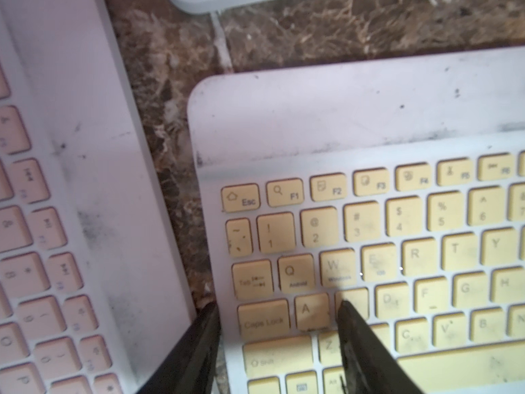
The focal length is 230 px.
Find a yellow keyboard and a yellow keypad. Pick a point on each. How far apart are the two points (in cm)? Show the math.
Yellow keyboard: pixel (455, 235), depth ~ 8.8 cm
Yellow keypad: pixel (371, 181), depth ~ 8.4 cm
Gap across the image ~ 3.9 cm
Depth gap = 8.8 - 8.4 = 0.4 cm
Distance = sqrt(gap across the image**2 + depth gap**2) = sqrt(3.9**2 + 0.4**2) = 3.9 cm
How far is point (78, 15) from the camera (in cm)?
7.3
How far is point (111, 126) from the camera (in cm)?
7.7
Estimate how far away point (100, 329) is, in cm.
8.9
